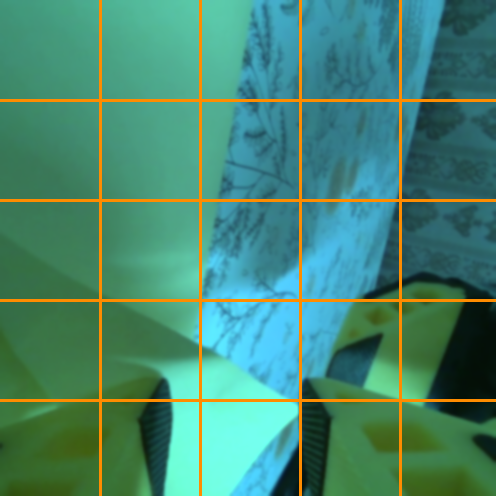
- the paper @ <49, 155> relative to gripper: 36 millimetres left; 54 millimetres up; 7 millimetres forward
